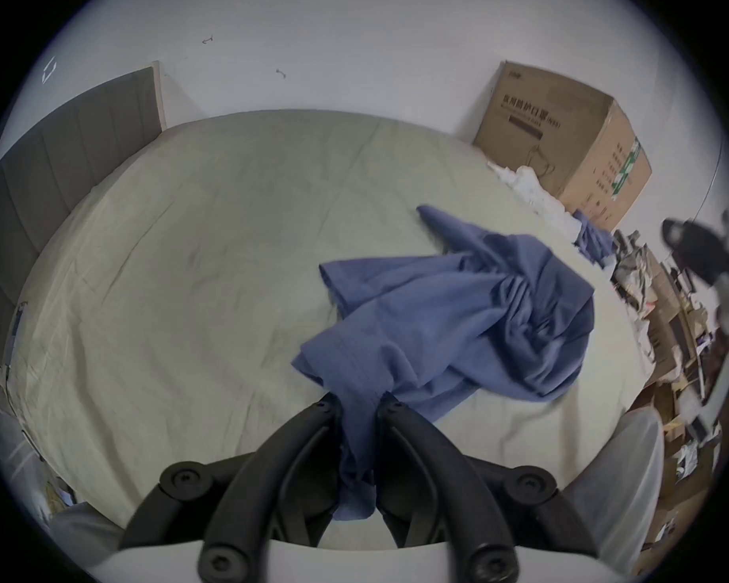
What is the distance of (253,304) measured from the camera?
0.193 metres

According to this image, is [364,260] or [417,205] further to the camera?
[417,205]

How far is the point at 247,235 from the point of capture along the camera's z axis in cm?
24.0

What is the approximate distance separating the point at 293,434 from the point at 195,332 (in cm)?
16.0

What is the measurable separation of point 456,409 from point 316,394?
0.119m

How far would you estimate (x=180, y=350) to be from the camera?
0.495 feet

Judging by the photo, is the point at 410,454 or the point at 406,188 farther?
the point at 406,188

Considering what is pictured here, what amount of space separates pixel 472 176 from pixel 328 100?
69.3 centimetres

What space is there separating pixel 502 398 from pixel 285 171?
0.446 meters

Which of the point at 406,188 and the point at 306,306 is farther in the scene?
the point at 406,188

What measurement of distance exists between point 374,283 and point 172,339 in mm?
200

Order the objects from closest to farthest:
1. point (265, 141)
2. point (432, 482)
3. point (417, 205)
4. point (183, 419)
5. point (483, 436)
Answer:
point (432, 482), point (183, 419), point (483, 436), point (417, 205), point (265, 141)

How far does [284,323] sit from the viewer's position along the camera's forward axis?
0.189m

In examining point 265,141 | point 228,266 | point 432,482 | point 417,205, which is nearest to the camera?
point 432,482

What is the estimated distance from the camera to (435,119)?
2.669 feet

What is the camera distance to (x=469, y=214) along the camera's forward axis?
0.366m

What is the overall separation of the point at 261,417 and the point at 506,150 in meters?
1.103

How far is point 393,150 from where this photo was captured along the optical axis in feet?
1.607

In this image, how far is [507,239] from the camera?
9.16 inches

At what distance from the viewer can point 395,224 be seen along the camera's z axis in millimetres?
298

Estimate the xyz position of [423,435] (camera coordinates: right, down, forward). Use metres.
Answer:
(0.021, 0.051, 0.067)

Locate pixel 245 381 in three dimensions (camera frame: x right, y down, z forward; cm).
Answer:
(-9.3, 7.0, 15.2)

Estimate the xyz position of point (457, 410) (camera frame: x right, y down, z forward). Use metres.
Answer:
(0.081, 0.103, 0.167)
